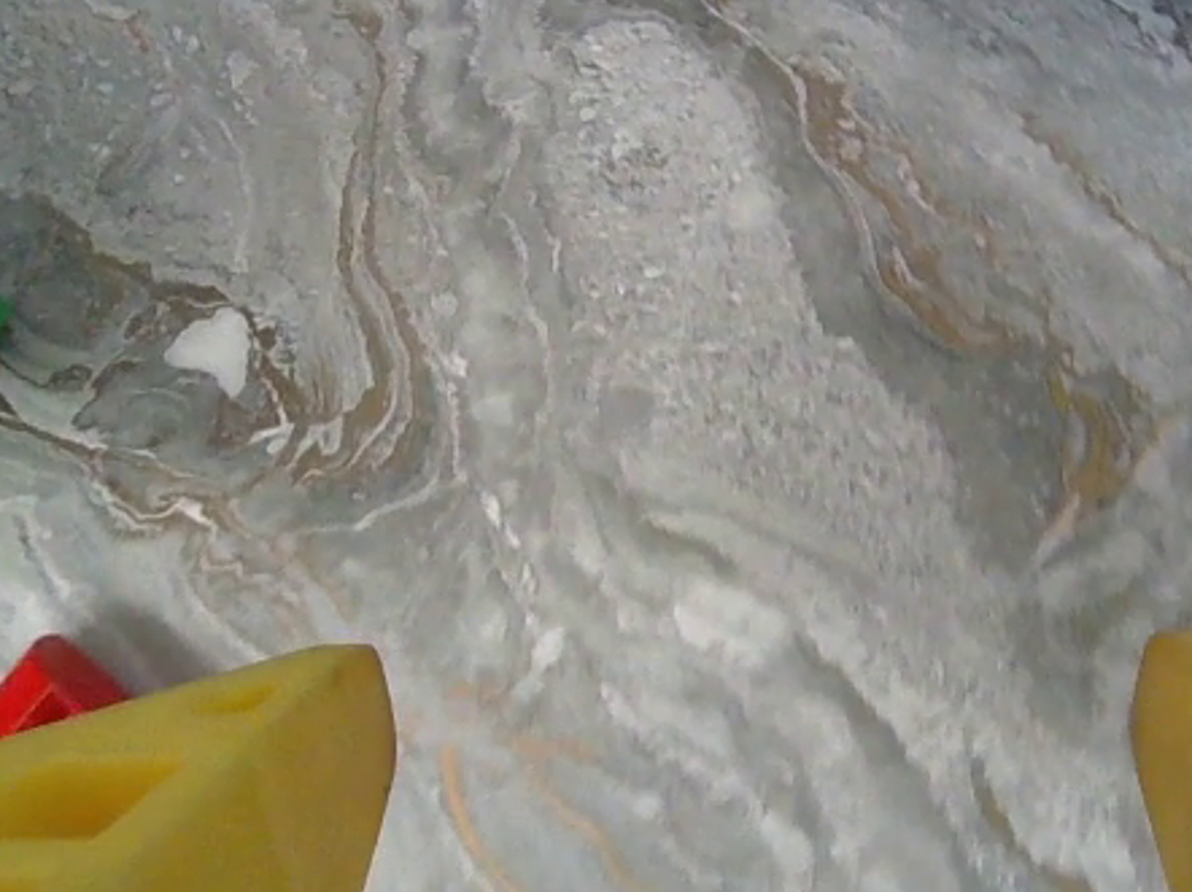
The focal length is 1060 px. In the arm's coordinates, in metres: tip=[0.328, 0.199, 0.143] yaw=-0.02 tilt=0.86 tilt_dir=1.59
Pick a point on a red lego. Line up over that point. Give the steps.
Red lego: at (57, 683)
Where the gripper would land: (795, 727)
Error right in the picture ≈ -0.138 m
Error up in the picture ≈ 0.009 m
Picture right, in the arm's axes = (cos(yaw), sin(yaw)) = (cos(-0.02), sin(-0.02)) = (1.000, -0.020)
Picture up, in the arm's axes = (-sin(yaw), cos(yaw)) = (0.020, 1.000)
Move = error right × picture right + error up × picture up = -0.138 × (1.000, -0.020) + 0.009 × (0.020, 1.000) = (-0.138, 0.012) m
Target = tip + move = (0.328, 0.199) + (-0.138, 0.012) = (0.190, 0.211) m
Length of the move = √((-0.138)² + 0.012²) = 0.139 m
Lined up already (within 0.02 m)? 0.139 ≥ 0.02, so no
